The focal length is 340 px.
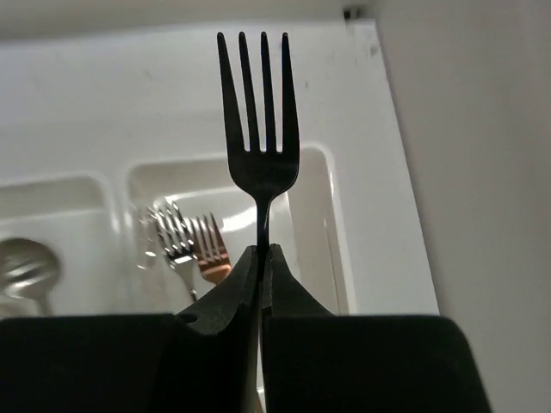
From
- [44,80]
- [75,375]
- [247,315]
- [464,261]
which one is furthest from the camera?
[464,261]

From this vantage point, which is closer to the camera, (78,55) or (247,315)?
(247,315)

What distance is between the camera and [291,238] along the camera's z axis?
0.32 m

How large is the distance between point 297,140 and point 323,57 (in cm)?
25.9

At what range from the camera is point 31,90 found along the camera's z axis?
277 millimetres

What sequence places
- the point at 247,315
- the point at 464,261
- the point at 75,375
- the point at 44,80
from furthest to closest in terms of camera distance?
the point at 464,261
the point at 44,80
the point at 247,315
the point at 75,375

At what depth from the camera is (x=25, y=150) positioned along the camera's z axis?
0.27 m

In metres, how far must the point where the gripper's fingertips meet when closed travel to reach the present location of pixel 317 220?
0.13

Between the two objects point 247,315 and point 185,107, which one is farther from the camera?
point 185,107

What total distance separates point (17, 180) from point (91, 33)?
142mm

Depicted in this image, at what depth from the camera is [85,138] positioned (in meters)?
0.28

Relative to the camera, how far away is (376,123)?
0.35 m

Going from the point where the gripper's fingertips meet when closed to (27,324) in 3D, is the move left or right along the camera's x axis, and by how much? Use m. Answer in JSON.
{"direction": "left", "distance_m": 0.020}

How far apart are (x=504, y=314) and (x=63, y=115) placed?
16.16 inches

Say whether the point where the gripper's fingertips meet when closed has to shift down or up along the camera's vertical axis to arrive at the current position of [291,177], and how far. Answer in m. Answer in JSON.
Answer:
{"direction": "up", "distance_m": 0.031}

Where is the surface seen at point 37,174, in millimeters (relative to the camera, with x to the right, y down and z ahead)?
(-195, -28, 273)

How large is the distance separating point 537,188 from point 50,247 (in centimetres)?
37.0

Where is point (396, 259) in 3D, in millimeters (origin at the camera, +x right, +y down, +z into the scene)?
(122, 52, 348)

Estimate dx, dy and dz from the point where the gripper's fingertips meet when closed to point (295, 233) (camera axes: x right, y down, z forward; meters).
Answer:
(0.022, 0.003, 0.163)

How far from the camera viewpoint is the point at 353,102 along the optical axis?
34.9 cm

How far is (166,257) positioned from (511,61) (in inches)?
11.85

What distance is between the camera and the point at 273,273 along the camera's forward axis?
0.345 feet

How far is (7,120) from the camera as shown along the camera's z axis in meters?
0.27

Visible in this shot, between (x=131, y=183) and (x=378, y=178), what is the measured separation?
239 millimetres

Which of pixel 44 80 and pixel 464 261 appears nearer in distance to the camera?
pixel 44 80

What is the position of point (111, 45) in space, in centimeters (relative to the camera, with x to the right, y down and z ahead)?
(-14.6, -14.5, 29.7)

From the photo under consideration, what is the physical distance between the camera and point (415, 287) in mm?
351
